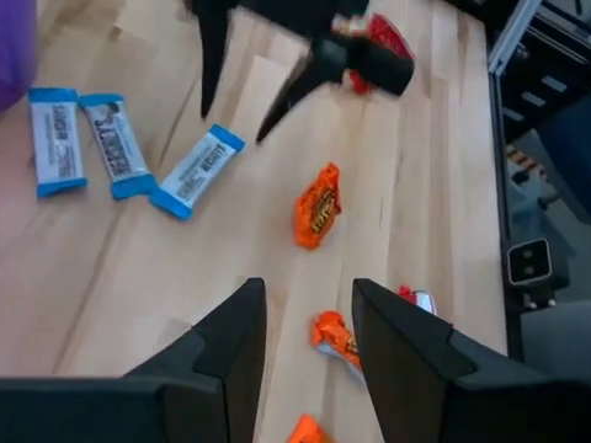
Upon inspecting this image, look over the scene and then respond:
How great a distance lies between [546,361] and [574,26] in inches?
23.71

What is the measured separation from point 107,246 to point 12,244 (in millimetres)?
60

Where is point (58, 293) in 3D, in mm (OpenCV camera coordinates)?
(-159, 48, 257)

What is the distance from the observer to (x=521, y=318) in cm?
41.5

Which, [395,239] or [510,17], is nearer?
[395,239]

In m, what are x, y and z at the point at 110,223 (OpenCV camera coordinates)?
(-0.138, 0.001, 0.288)

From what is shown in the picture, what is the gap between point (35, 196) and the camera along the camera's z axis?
274 millimetres

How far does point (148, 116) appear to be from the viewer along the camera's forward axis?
13.24 inches

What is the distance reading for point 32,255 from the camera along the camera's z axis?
25.9 centimetres

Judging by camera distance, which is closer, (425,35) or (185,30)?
(185,30)

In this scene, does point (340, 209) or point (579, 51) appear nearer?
point (340, 209)

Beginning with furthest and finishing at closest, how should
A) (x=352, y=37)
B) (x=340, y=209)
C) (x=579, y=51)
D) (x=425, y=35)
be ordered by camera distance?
(x=579, y=51) → (x=425, y=35) → (x=340, y=209) → (x=352, y=37)

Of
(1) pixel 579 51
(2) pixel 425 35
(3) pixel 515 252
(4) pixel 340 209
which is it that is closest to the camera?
(4) pixel 340 209

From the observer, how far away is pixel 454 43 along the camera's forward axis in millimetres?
580

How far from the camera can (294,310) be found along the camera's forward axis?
32.1cm

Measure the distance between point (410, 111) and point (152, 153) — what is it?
1.005ft

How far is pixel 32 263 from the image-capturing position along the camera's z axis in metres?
0.257

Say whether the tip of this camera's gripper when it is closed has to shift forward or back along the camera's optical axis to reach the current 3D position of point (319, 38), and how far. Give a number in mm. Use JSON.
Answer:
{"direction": "forward", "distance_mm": 154}

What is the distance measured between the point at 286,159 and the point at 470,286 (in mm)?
224

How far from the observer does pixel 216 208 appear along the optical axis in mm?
328

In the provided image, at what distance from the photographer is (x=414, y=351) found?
0.069m

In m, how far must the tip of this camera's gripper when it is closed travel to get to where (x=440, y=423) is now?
0.052

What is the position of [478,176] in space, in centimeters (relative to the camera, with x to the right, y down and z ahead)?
(21.5, -5.3, 48.2)

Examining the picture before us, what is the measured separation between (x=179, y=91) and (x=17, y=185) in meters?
0.157

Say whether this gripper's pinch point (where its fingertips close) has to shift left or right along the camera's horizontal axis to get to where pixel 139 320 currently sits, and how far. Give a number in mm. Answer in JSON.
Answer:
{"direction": "left", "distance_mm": 113}

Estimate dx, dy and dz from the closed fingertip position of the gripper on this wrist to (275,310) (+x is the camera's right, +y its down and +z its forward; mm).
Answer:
(-21, 50, 204)

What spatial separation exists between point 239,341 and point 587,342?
44.6 cm
